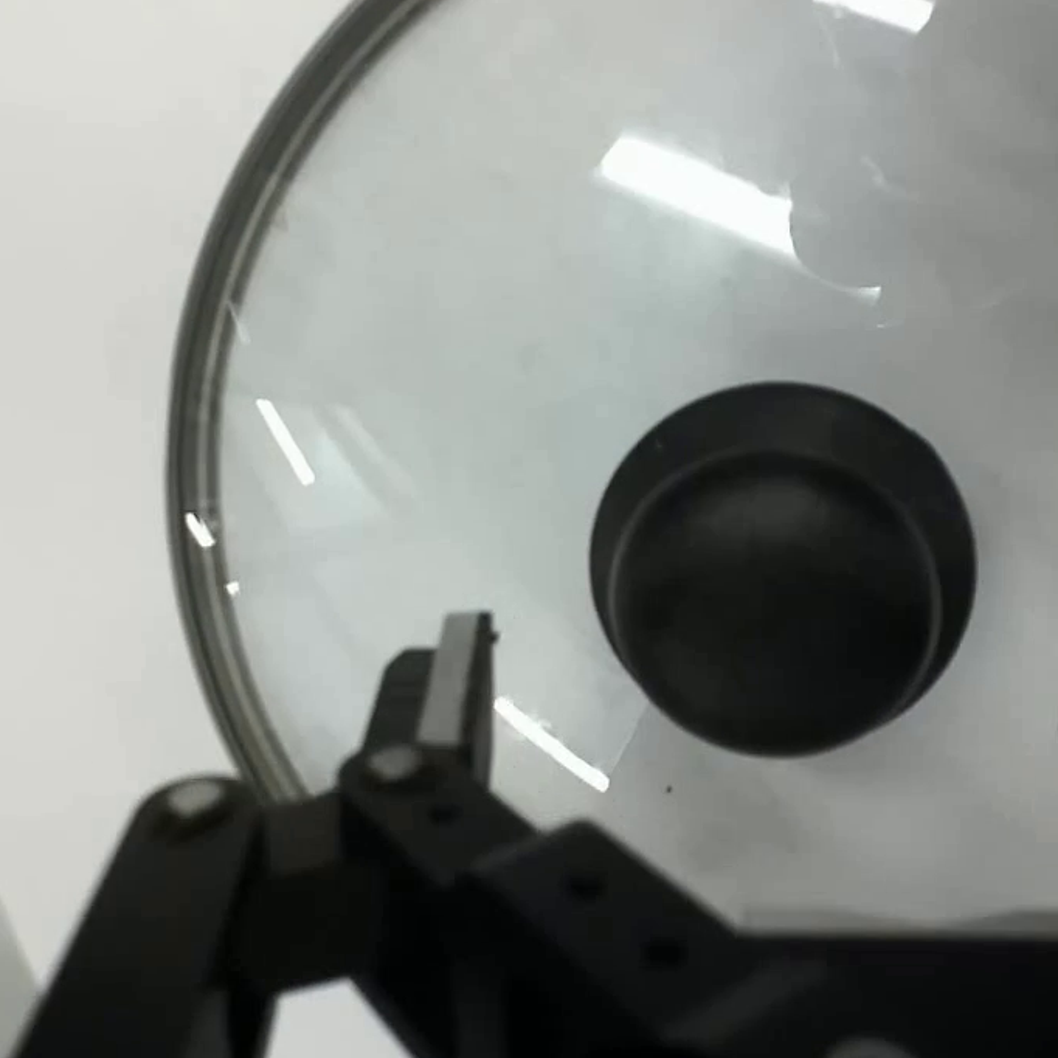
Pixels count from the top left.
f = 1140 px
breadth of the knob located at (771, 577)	2.2 inches.
